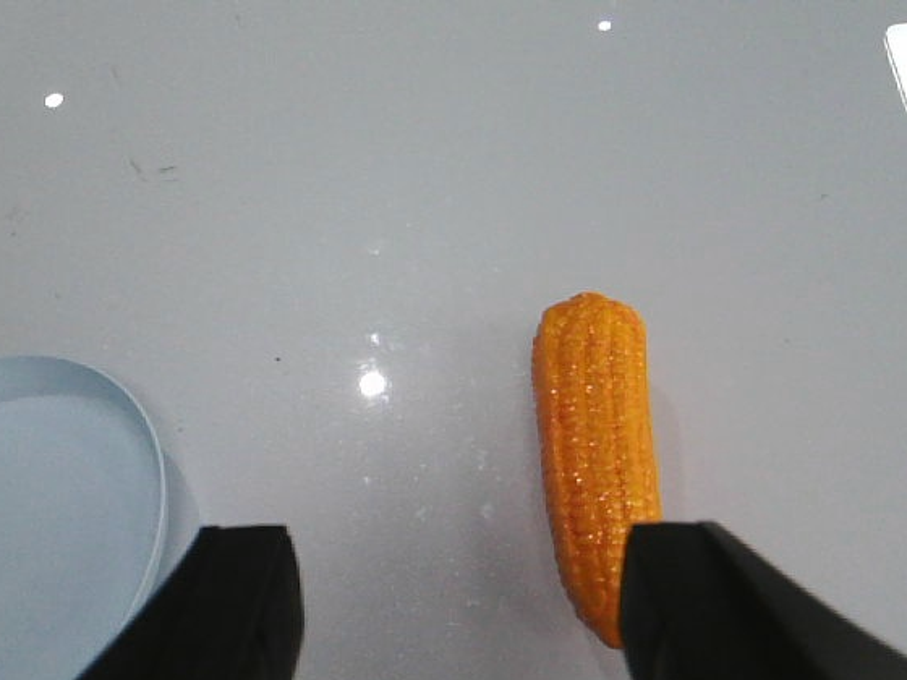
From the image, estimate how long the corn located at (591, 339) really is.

13.5 cm.

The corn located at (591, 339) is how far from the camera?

31.0 cm.

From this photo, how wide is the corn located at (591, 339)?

4.0 cm.

